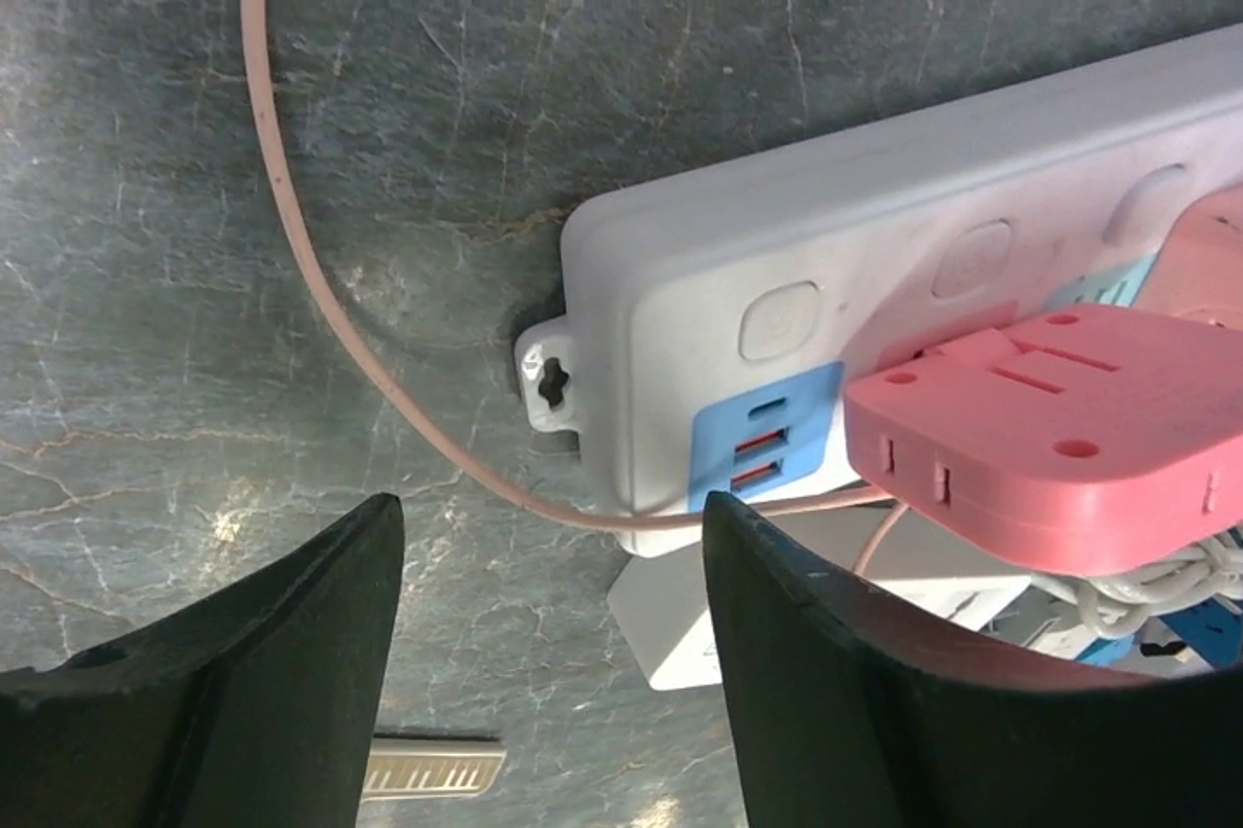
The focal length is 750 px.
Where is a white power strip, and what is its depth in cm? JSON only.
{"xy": [769, 271], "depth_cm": 12.2}
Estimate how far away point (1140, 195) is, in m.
0.144
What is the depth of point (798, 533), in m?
0.221
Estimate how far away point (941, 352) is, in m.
0.147
